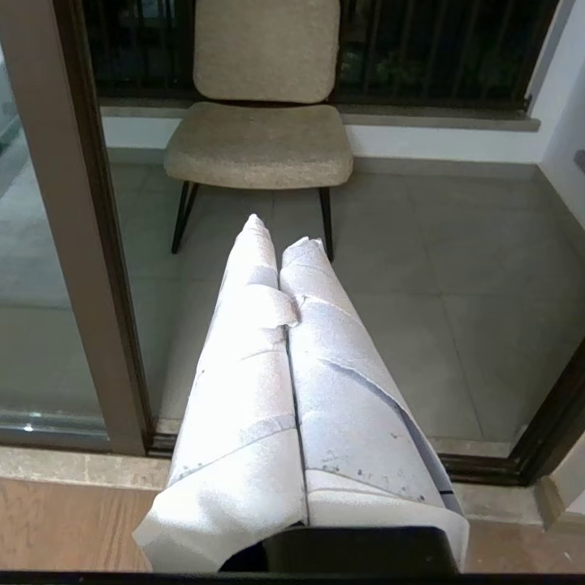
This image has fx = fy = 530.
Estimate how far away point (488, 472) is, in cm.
129.1
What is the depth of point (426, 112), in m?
2.279
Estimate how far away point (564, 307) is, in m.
1.773
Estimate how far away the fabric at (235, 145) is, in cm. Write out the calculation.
Actual size ≈ 61.7 cm
Edge pixels: (168, 144), (350, 148)
Size in the image = √((350 - 168)² + (148 - 144)²) = 182 px
Depth = focal length × actual size / size in the image = 530 × 61.7 / 182 = 179.7 cm
